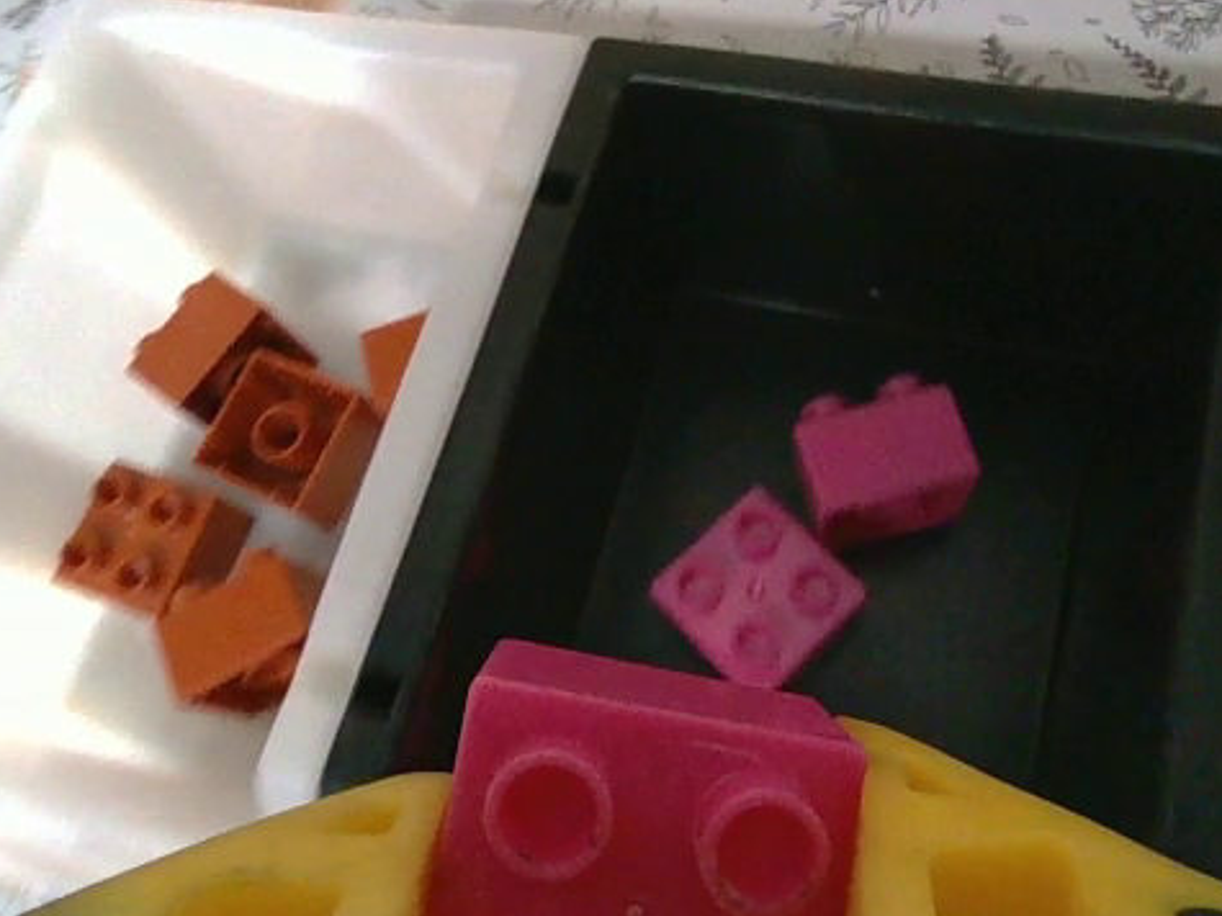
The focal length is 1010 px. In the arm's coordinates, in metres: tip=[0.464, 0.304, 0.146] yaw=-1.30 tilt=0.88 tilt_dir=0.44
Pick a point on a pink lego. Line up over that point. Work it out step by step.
Pink lego: pixel (634, 834)
Going straight down, the gripper lands at: (617, 806)
Error right in the image ≈ 0.006 m
Error up in the image ≈ -0.003 m
Image right, in the arm's axes = (cos(yaw), sin(yaw)) = (cos(-1.30), sin(-1.30)) = (0.267, -0.964)
Image up, in the arm's axes = (-sin(yaw), cos(yaw)) = (0.964, 0.267)
Move = error right × image right + error up × image up = 0.006 × (0.267, -0.964) + (-0.003) × (0.964, 0.267) = (-0.001, -0.007) m
Target = tip + move = (0.464, 0.304) + (-0.001, -0.007) = (0.463, 0.297) m
Length of the move = √((-0.001)² + (-0.007)²) = 0.007 m
Lined up before moving (within 0.02 m)? 0.007 < 0.02, so yes
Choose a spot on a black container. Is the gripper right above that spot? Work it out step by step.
Black container: pixel (1009, 657)
Going straight down, the gripper lands at: (617, 806)
Error right in the image ≈ 0.059 m
Error up in the image ≈ 0.034 m
Image right, in the arm's axes = (cos(yaw), sin(yaw)) = (cos(-1.30), sin(-1.30)) = (0.267, -0.964)
Image up, in the arm's axes = (-sin(yaw), cos(yaw)) = (0.964, 0.267)
Move = error right × image right + error up × image up = 0.059 × (0.267, -0.964) + 0.034 × (0.964, 0.267) = (0.049, -0.048) m
Target = tip + move = (0.464, 0.304) + (0.049, -0.048) = (0.513, 0.256) m
Length of the move = √(0.049² + (-0.048)²) = 0.069 m
Lined up (within 0.02 m)? 0.069 ≥ 0.02, so no
